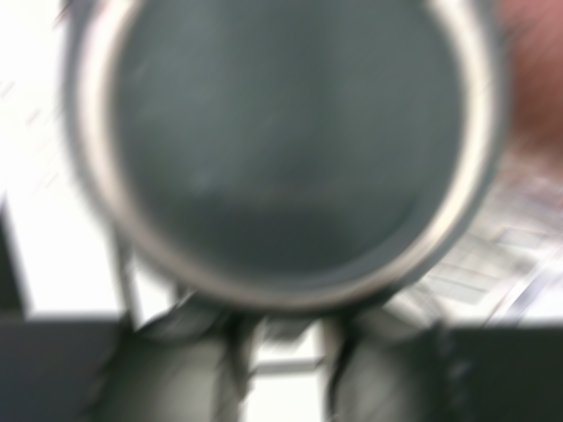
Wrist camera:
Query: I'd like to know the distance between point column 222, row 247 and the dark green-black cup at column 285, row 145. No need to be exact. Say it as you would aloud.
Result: one inch
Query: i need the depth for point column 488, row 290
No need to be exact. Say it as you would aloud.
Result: eight inches
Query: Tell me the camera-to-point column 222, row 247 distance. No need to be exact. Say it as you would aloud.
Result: three inches
